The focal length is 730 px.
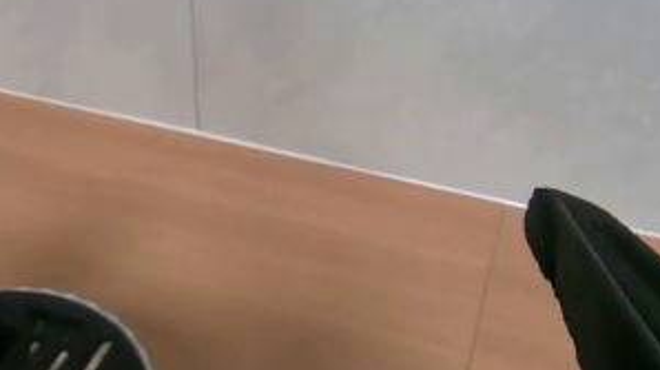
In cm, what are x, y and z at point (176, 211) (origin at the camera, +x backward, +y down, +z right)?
(-68.3, 2.6, -15.0)

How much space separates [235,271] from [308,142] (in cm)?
17.7

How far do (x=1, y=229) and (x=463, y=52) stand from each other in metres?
0.448

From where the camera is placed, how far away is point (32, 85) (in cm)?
80.0

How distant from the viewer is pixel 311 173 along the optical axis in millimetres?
727

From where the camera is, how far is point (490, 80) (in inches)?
25.42

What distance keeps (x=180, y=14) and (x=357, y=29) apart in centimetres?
17.4

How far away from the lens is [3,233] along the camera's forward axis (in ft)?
2.096

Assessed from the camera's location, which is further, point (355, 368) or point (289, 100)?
point (289, 100)

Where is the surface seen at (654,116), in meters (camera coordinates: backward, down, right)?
(-0.632, -0.054, 0.256)

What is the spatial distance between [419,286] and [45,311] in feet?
1.220

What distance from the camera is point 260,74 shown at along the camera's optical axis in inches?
27.79

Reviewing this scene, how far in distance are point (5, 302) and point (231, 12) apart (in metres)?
0.424

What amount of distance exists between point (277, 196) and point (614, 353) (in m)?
0.613

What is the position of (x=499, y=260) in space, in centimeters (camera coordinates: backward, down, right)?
(-65.2, 6.6, 14.3)

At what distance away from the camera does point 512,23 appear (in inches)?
24.08

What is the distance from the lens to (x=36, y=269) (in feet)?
1.995

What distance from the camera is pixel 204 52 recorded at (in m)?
0.708

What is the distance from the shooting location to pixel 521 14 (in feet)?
1.986

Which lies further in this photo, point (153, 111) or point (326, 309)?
point (153, 111)
